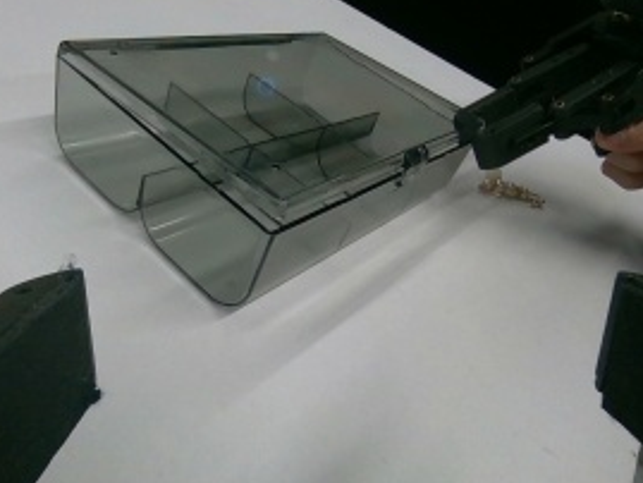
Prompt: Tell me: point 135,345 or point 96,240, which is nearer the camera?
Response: Point 135,345

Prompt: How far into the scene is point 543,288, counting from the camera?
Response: 291 millimeters

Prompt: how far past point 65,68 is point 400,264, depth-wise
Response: 58 millimeters

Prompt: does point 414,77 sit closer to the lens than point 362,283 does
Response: No

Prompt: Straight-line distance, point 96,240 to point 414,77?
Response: 391 millimeters

